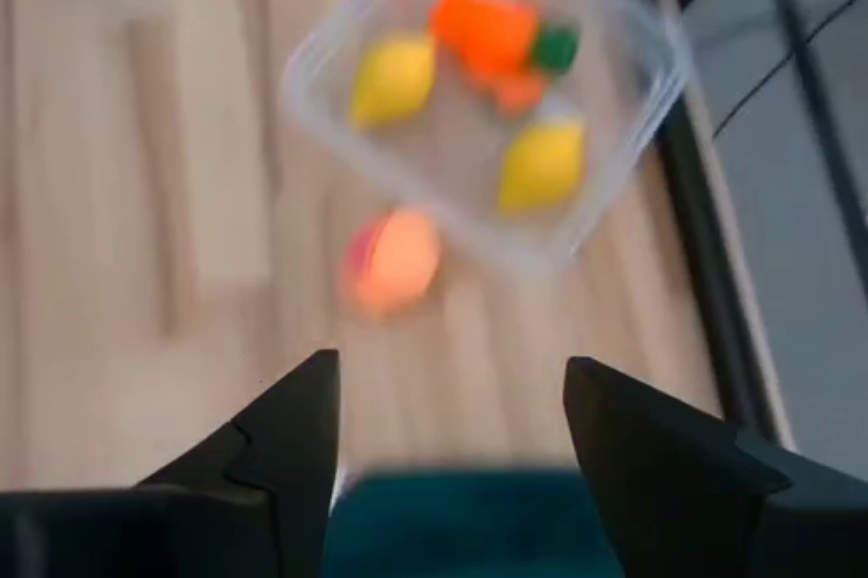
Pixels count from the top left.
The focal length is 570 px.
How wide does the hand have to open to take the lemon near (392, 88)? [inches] 1.7 in
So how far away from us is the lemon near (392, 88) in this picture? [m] 0.319 m
